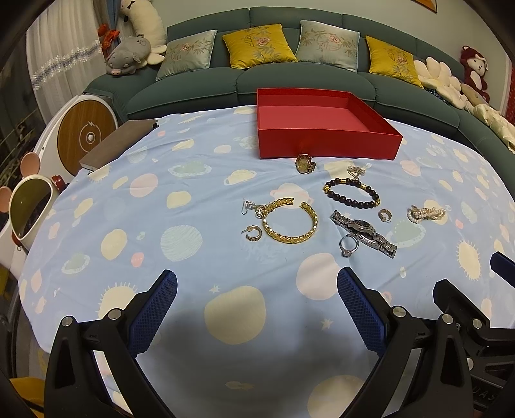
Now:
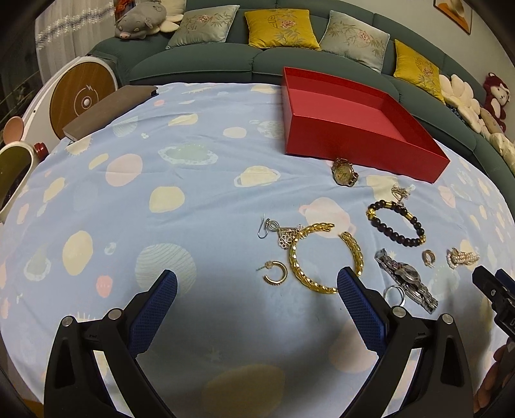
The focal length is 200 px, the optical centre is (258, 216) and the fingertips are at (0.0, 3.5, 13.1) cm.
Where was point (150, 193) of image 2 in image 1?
[166, 197]
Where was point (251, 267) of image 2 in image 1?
[237, 231]
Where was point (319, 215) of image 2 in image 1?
[284, 195]
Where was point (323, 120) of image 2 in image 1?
[284, 129]
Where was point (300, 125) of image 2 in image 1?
[265, 136]
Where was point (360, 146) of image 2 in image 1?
[319, 142]
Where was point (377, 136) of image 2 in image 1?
[333, 132]
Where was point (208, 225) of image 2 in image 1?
[208, 210]
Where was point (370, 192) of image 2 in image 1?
[327, 174]
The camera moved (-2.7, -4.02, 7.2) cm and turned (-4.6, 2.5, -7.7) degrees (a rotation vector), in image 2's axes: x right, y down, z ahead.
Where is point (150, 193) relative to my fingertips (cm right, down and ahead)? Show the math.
In image 1: (166, 197)
Lens distortion: significant, but it mostly cancels in the depth
With the camera's turn undone = (166, 197) rotated by (4.6, -2.5, 7.7) degrees = (159, 167)
Disparity in y = 167 - 193 = -26 px
Pixels from centre = 167 - 216 = -49 px
Depth = (focal length · move down - pixels from centre · move ahead) / disparity = (200 · (-4.02) - (-49) · 7.2) / (-26) = (-804 - (-352.8)) / (-26) = -451.2 / (-26) = 17.4 cm
Right of the camera ≈ -10.6 cm
Down from the camera ≈ -2.2 cm
Offset = (right, down, depth) - fingertips = (-10.6, -2.2, 17.4) - (0.0, 3.5, 13.1) = (-10.6, -5.7, 4.3) cm
Between the fingers? no
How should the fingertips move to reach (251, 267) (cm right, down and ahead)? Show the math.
In image 1: (237, 231)
Lens distortion: small
With the camera's turn undone = (237, 231) rotated by (4.6, -2.5, 7.7) degrees = (227, 211)
Disparity in y = 211 - 267 = -56 px
Pixels from centre = 211 - 216 = -5 px
Depth = (focal length · move down - pixels from centre · move ahead) / disparity = (200 · (-4.02) - (-5) · 7.2) / (-56) = (-804 - (-36)) / (-56) = -768 / (-56) = 13.7 cm
Right of the camera = (x - centre x) · depth / focal length = (251 - 258) · 13.7 / 200 = -0.5 cm
Down from the camera = (y - centre y) · depth / focal length = (267 - 216) · 13.7 / 200 = 3.5 cm
Offset = (right, down, depth) - fingertips = (-0.5, 3.5, 13.7) - (0.0, 3.5, 13.1) = (-0.5, 0.0, 0.6) cm
Between the fingers? maybe
